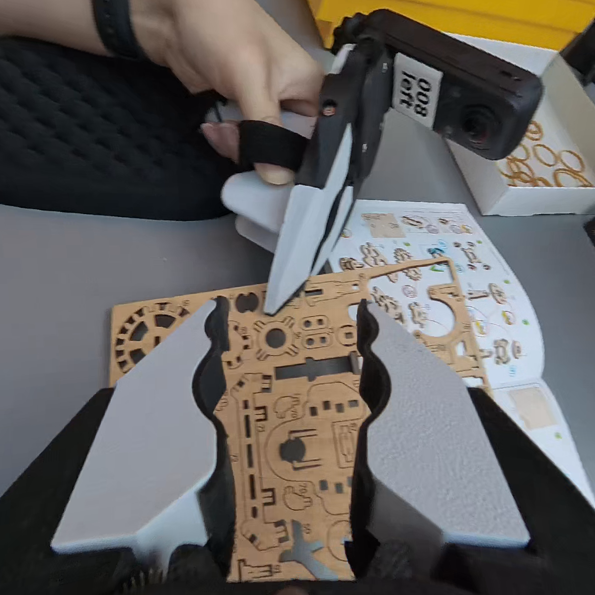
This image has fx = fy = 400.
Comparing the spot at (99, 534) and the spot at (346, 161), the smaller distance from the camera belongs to the spot at (99, 534).
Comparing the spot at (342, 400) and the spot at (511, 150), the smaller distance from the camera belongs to the spot at (342, 400).
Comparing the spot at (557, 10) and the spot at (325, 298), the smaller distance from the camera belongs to the spot at (325, 298).
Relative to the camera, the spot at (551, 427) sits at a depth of 25.3 cm.
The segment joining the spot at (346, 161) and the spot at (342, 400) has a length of 12.7 cm.
